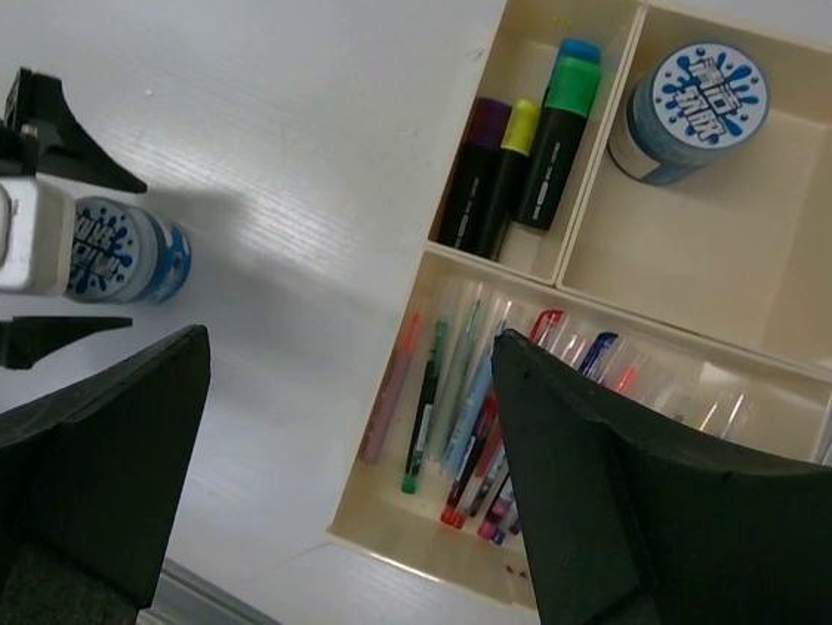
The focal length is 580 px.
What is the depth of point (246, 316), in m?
0.39
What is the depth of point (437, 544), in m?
0.34
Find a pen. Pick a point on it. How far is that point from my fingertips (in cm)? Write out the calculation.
Where the fingertips would meet: at (348, 340), depth ≈ 14.9 cm
Pen: at (385, 416), depth ≈ 37.2 cm
Forward = object depth − fingertip depth = 37.2 − 14.9 = 22.3 cm
Right of the fingertips ≈ 1.5 cm
Down from the fingertips ≈ 7.8 cm
Total distance = √(forward² + right² + down²) = √(22.3² + 1.5² + 7.8²) = 23.7 cm
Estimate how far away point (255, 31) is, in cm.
40.8
